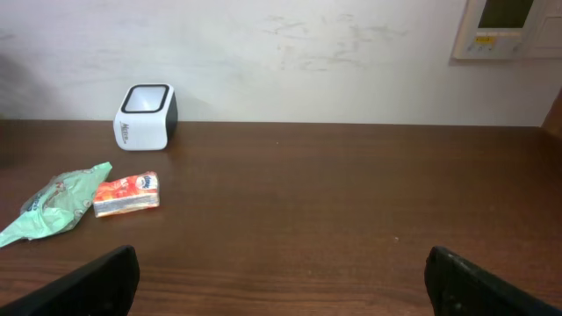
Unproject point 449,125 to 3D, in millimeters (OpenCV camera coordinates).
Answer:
(381, -71, 631)

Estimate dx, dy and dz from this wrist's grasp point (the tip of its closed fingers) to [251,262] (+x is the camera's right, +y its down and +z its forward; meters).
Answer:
(-0.028, 0.077, 0.205)

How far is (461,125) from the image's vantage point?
0.63m

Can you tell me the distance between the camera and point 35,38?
55.4cm

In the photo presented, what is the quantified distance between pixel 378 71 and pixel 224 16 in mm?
320

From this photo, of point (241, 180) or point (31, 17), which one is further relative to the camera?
point (31, 17)

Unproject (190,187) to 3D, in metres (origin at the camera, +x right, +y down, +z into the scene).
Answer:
(-0.128, 0.045, 0.418)

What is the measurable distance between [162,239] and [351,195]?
252 millimetres

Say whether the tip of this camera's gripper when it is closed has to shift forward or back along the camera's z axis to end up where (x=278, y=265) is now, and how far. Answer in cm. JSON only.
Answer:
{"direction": "forward", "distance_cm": 20.3}

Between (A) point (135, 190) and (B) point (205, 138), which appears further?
(B) point (205, 138)

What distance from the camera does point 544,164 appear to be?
0.49 meters

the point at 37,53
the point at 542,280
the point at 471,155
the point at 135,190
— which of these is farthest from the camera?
the point at 37,53

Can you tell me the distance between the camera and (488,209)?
14.97 inches

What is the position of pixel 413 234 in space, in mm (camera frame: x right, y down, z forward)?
(160, 93, 337)

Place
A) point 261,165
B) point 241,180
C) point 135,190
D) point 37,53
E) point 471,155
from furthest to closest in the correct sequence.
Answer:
1. point 37,53
2. point 471,155
3. point 261,165
4. point 241,180
5. point 135,190

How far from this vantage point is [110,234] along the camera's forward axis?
0.33 m

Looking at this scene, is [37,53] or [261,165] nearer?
[261,165]

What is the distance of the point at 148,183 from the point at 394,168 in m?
0.38

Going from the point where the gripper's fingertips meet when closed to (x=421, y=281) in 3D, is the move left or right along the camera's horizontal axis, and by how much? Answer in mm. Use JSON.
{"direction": "right", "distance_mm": 142}

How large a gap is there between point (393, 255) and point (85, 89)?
663mm

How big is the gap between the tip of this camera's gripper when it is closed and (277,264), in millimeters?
218

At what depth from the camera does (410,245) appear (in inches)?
12.68

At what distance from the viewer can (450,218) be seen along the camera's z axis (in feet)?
1.19

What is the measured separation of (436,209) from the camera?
14.91 inches

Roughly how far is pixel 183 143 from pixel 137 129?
0.278 ft

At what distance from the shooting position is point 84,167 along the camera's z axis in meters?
0.46

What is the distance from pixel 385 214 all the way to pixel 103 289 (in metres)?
0.35
